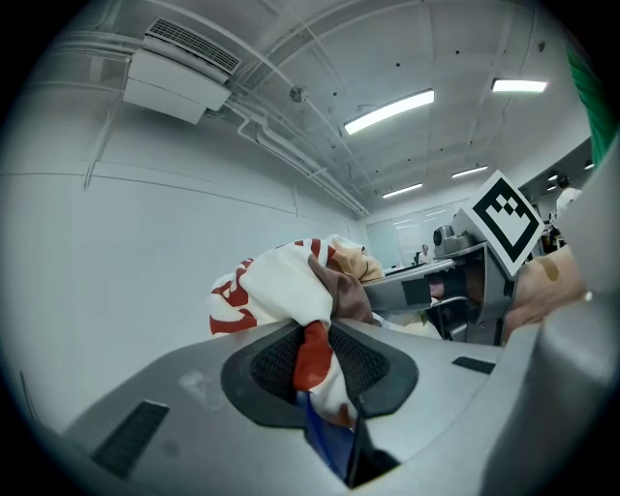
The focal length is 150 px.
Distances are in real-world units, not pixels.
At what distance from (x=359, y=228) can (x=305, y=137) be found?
12.694 ft

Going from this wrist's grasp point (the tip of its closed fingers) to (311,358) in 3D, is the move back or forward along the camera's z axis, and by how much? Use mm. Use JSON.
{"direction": "back", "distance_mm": 29}

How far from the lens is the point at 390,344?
0.064 m

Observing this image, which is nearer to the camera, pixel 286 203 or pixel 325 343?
pixel 325 343

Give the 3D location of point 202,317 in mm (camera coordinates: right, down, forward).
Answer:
(-927, 592, 1000)

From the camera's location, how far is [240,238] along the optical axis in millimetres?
1498

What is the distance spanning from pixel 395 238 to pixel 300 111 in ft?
14.618

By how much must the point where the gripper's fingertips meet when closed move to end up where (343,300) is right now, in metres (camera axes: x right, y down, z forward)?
(0.017, -0.010, 0.003)

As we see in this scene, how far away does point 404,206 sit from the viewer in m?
4.452

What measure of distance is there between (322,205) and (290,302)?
3.376m

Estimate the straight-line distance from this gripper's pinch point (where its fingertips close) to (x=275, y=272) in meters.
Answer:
0.050

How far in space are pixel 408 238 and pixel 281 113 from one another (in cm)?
475.8

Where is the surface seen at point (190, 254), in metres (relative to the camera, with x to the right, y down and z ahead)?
(-1.044, 0.059, 1.039)

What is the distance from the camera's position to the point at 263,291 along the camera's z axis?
0.343 ft

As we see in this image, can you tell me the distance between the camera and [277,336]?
0.077 m

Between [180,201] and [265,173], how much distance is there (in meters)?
1.316

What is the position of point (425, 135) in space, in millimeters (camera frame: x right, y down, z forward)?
(2676, -2668, 2443)

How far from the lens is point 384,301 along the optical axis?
0.122 metres

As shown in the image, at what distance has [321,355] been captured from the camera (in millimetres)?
83

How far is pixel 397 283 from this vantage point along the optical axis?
0.117 metres

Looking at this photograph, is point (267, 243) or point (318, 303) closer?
point (318, 303)

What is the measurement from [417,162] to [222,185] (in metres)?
4.957

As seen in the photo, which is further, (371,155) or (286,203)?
(371,155)

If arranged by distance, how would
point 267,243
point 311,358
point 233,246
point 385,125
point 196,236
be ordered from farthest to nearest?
point 385,125
point 267,243
point 233,246
point 196,236
point 311,358

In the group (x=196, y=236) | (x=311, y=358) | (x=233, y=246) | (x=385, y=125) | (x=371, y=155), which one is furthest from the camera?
(x=371, y=155)

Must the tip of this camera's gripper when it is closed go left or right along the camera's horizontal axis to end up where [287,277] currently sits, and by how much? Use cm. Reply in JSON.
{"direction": "left", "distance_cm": 2.7}

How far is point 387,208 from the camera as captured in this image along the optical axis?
4802 mm
